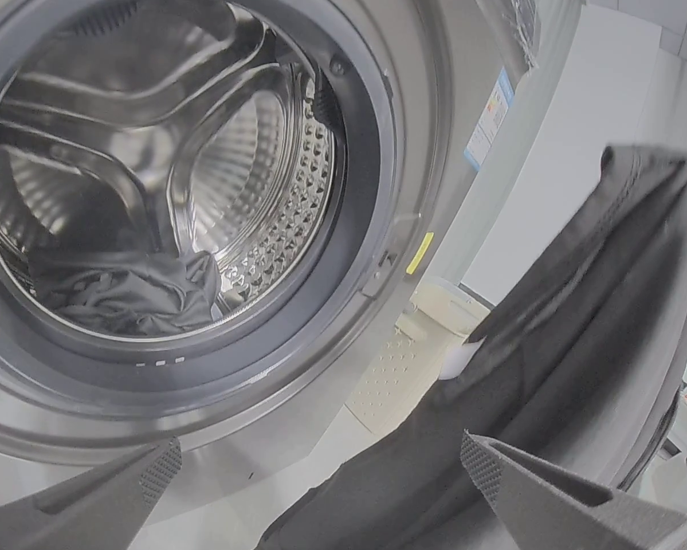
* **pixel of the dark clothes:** (121, 294)
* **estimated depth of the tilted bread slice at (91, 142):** not in view
